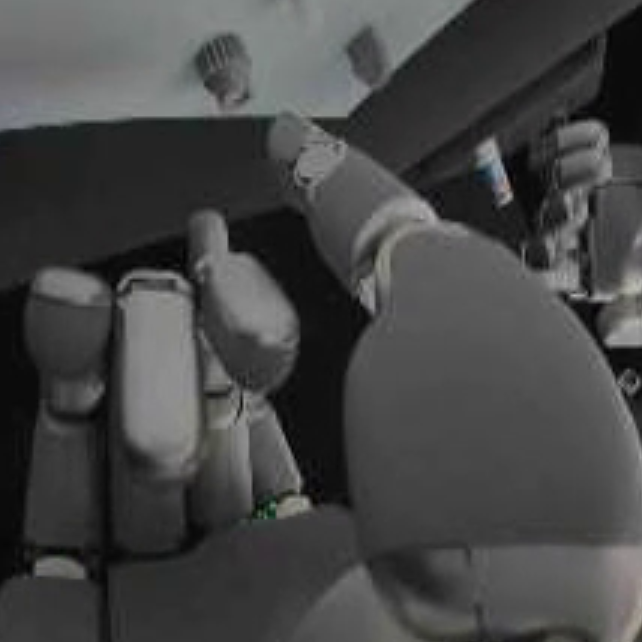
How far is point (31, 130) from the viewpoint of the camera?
125mm

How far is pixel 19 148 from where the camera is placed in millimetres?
130

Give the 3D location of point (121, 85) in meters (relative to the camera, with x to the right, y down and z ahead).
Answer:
(-0.076, -0.071, 0.131)

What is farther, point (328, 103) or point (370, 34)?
point (328, 103)

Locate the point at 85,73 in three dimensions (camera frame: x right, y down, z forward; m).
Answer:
(-0.082, -0.068, 0.114)

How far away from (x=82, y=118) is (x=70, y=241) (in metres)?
0.119

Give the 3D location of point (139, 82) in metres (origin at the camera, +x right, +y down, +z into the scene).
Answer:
(-0.071, -0.074, 0.136)

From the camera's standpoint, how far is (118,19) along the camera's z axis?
0.338 feet

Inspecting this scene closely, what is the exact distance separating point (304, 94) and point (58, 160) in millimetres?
142

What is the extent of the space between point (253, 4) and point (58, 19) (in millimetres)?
73

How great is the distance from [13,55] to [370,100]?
10.63 inches

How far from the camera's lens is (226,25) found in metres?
0.136

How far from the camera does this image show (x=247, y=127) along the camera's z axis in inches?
9.33

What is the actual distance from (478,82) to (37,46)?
0.451 meters

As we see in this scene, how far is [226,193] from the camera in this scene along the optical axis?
0.323 meters

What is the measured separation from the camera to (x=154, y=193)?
24.7 centimetres

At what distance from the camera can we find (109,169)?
189 mm

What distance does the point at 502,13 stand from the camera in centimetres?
26.0

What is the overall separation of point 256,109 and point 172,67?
7.8 cm
